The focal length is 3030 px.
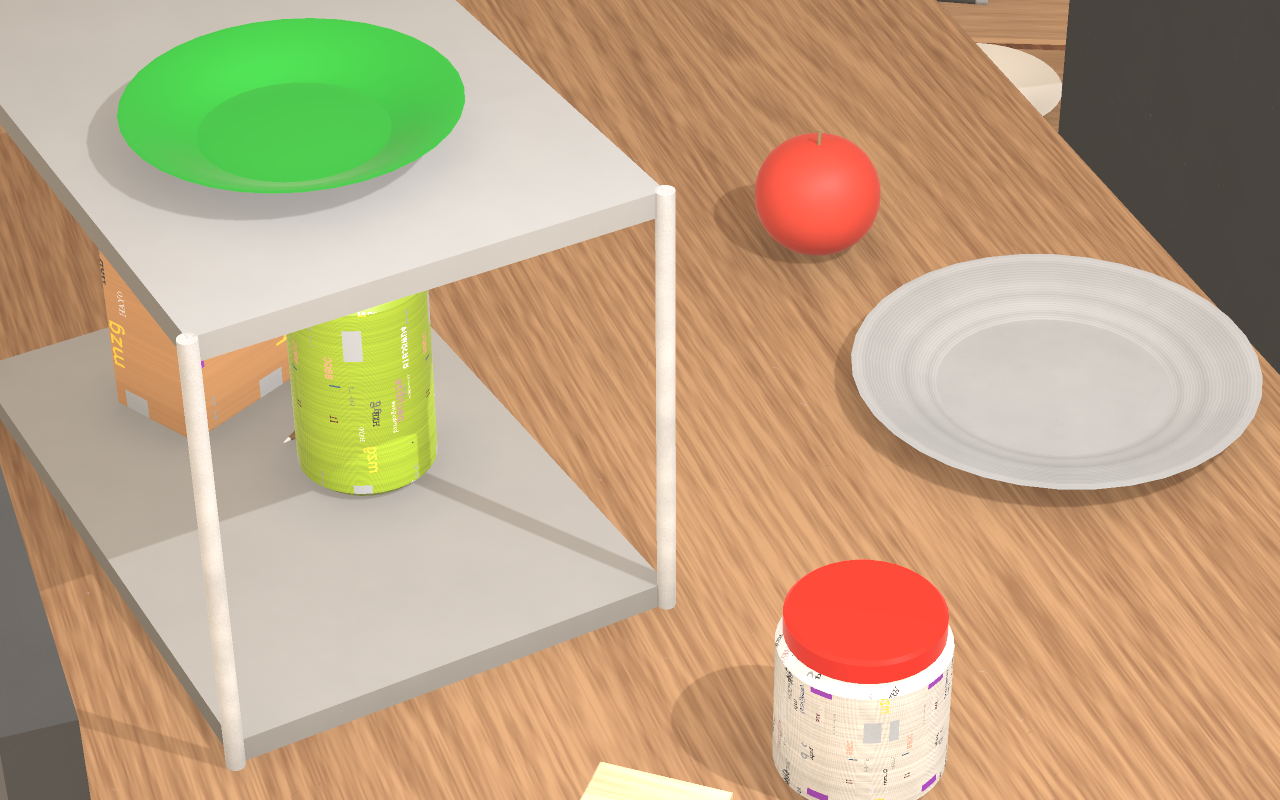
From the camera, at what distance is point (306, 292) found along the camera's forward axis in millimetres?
1422

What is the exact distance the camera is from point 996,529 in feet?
5.573

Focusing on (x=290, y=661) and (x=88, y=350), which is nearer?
(x=290, y=661)

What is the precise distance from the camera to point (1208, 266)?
2.365 metres

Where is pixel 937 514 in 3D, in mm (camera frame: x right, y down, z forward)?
(168, 65, 1710)

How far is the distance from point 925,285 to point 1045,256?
83mm

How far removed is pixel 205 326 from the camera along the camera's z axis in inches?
55.12

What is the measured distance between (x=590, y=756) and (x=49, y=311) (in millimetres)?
533

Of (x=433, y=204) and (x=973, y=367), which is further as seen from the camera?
(x=973, y=367)

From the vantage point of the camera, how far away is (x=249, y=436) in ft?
5.743

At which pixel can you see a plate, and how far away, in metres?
(291, 105), 1.555 metres

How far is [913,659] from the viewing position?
1460 millimetres

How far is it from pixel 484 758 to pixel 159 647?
0.642ft

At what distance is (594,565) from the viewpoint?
65.04 inches

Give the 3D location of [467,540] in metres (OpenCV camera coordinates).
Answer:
(-0.095, 0.078, 1.671)

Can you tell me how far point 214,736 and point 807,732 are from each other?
31.1cm

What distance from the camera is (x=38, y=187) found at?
200.2 centimetres

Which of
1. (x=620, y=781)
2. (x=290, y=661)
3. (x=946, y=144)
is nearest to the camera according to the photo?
(x=620, y=781)
